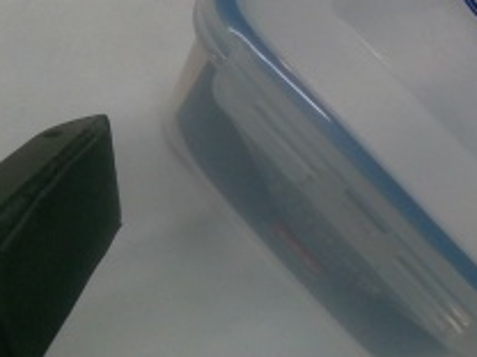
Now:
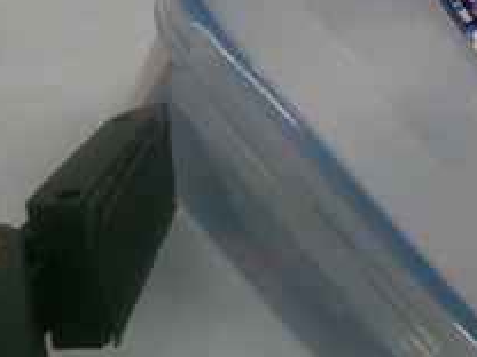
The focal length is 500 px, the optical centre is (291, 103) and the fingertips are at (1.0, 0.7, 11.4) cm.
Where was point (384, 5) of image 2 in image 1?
[407, 3]
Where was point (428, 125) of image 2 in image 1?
[453, 115]
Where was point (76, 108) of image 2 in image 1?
[123, 110]
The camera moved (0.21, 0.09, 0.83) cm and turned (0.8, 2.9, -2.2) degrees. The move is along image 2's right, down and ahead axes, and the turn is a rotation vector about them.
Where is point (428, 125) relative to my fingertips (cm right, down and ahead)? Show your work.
Same point in image 1: (453, 115)
Lens distortion: small
Without the rotation = (453, 115) rotated by (-0.8, -2.9, 2.2) degrees = (425, 127)
Shift in x = 425 - 428 = -3 px, too small to triangulate
Depth by eye ~ 11.7 cm
Right of the camera = (x - centre x) * depth / focal length = (428 - 291) * 11.7 / 500 = 3.2 cm
Down from the camera = (y - centre y) * depth / focal length = (125 - 103) * 11.7 / 500 = 0.5 cm
From the fingertips = (right, down, depth) - fingertips = (3.2, 0.5, 11.7) - (1.0, 0.7, 11.4) = (2.2, -0.2, 0.3) cm
Between the fingers? maybe
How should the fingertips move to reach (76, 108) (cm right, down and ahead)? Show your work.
Same point in image 1: (123, 110)
Lens distortion: small
Without the rotation = (123, 110) rotated by (-0.8, -2.9, 2.2) degrees = (94, 110)
Shift in x = 94 - 76 = 18 px
Pixels from centre = 94 - 291 = -197 px
Depth = (focal length * move right - pixels from centre * move ahead) / shift = (500 * 0.21 - (-197) * 0.83) / 18 = (105 - (-163.51)) / 18 = 268.51 / 18 = 14.9 cm
Right of the camera = (x - centre x) * depth / focal length = (76 - 291) * 14.9 / 500 = -6.4 cm
Down from the camera = (y - centre y) * depth / focal length = (108 - 103) * 14.9 / 500 = 0.1 cm
From the fingertips = (right, down, depth) - fingertips = (-6.4, 0.1, 14.9) - (1.0, 0.7, 11.4) = (-7.4, -0.6, 3.5) cm
Between the fingers? no
